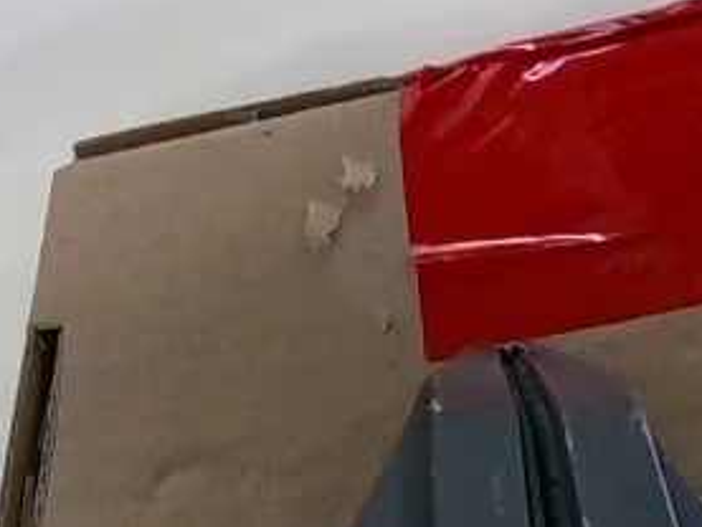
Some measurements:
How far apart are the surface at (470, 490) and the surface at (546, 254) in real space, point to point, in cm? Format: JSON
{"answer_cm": 5.2}
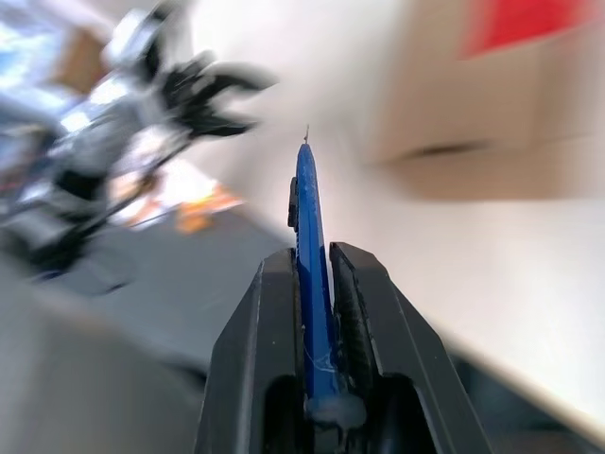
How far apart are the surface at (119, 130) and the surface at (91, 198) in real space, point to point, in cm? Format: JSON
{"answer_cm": 8.2}
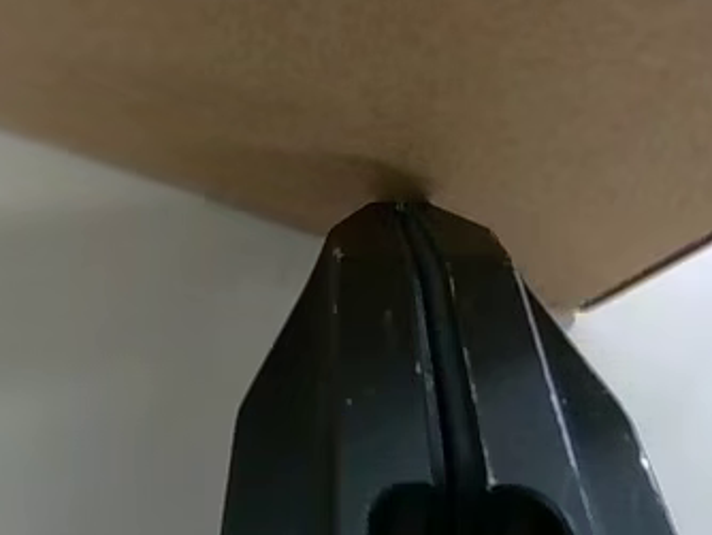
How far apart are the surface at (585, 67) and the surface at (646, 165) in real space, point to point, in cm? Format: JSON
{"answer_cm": 1.7}
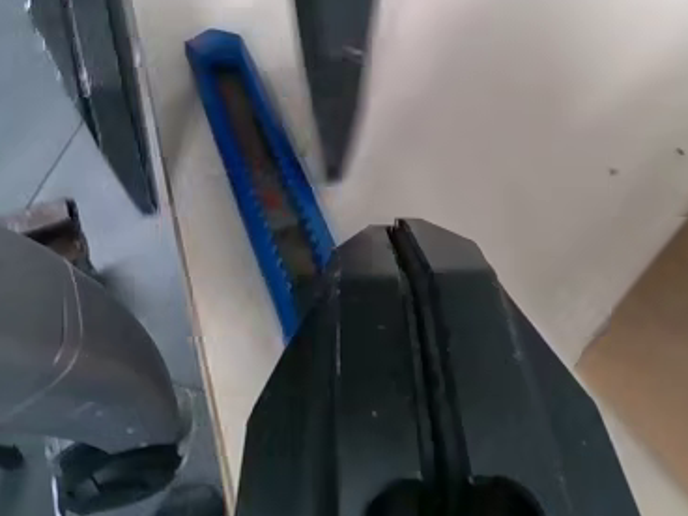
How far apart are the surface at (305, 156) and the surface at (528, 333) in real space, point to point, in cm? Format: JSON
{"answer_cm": 10.9}
